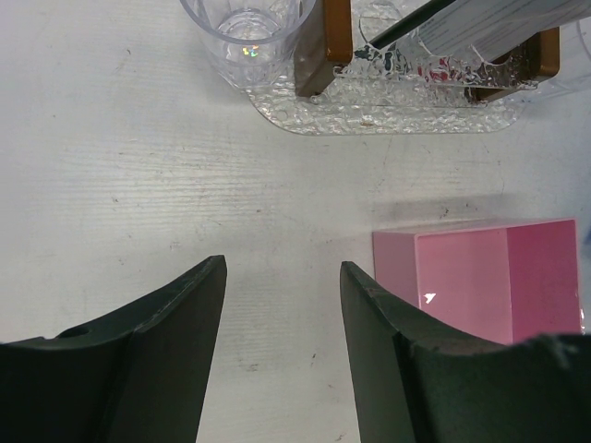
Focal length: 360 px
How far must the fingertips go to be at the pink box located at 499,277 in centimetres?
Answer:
29.3cm.
